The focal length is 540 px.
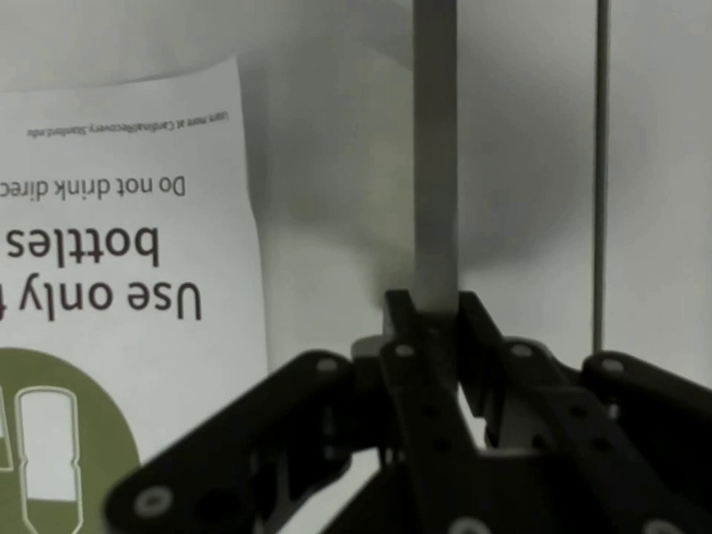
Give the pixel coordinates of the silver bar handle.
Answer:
(436,162)

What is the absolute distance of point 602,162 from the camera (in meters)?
0.184

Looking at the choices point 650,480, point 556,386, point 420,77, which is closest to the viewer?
point 650,480

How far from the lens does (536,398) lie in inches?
4.06

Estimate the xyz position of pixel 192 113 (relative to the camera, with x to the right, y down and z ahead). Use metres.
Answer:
(-0.058, -0.055, 0.191)

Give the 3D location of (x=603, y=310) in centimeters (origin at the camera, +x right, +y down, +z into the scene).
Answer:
(8.3, 1.5, 18.7)

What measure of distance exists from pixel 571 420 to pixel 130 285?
0.156 m

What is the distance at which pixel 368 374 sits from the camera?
0.414ft

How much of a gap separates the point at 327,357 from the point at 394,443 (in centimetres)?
2.7

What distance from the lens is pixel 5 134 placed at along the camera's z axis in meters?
0.196

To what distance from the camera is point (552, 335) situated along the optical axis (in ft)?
0.619

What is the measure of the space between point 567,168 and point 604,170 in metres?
0.012

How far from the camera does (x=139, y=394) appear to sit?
19.7cm

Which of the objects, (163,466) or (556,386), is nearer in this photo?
(163,466)

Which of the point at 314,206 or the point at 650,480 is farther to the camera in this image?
the point at 314,206

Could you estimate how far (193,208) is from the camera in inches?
7.57

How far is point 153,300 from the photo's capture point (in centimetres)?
19.5

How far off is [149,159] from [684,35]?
0.599 feet
